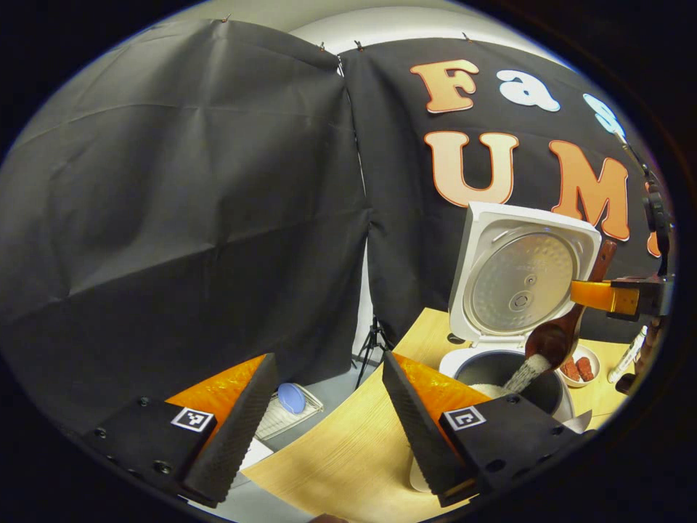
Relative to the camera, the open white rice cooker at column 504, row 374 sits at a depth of 31.4 centimeters.
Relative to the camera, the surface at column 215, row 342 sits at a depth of 50.1 centimeters.
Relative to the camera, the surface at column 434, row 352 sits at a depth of 57.1 centimeters.
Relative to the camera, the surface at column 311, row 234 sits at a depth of 75.2 centimeters.
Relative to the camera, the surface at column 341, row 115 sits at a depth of 79.8 centimeters.
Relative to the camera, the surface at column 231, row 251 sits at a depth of 50.7 centimeters.
